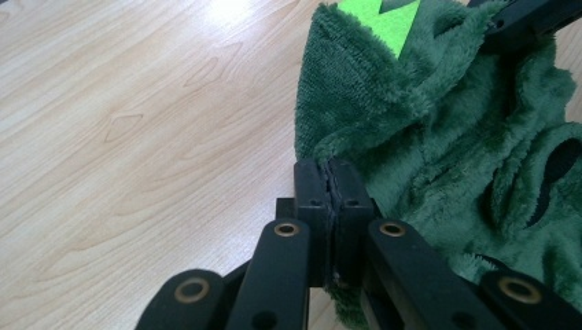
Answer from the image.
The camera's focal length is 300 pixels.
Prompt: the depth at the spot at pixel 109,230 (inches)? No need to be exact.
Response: 7 in

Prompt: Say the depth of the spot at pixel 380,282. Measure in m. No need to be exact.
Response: 0.07 m

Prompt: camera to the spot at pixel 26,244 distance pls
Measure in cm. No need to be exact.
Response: 18 cm

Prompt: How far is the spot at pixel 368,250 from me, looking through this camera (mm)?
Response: 71 mm

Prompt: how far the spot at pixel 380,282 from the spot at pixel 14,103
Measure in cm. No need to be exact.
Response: 29 cm

